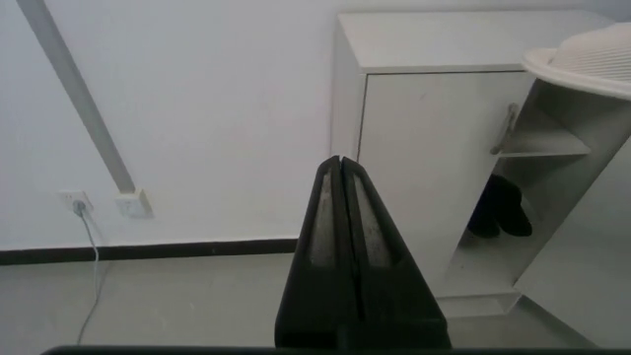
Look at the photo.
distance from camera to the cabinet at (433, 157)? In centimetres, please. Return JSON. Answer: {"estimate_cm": 43.5}
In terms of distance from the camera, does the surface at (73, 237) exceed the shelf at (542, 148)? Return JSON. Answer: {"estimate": true}
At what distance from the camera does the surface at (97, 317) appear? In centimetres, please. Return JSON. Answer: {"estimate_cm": 80.9}
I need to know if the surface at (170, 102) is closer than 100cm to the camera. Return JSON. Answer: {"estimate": true}
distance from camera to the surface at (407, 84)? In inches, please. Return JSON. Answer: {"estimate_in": 14.1}
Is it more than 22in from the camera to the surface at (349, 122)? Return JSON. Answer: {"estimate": false}
